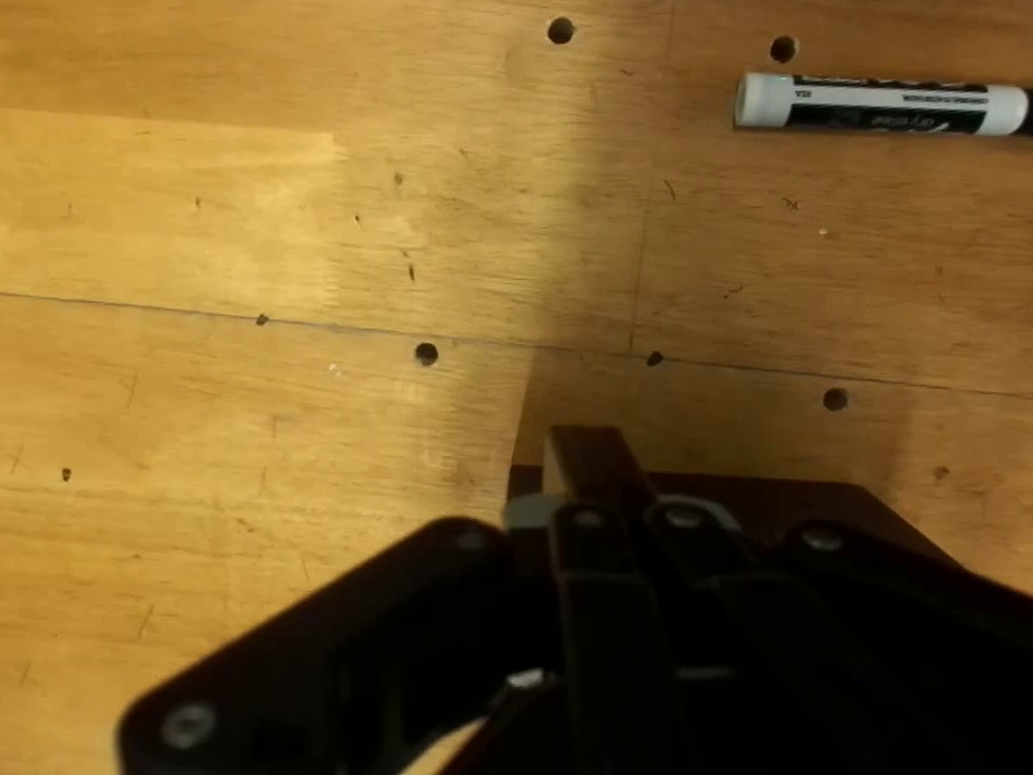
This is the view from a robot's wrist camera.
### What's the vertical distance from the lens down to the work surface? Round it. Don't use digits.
Thirty-three centimetres

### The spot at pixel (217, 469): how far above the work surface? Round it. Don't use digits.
Zero centimetres

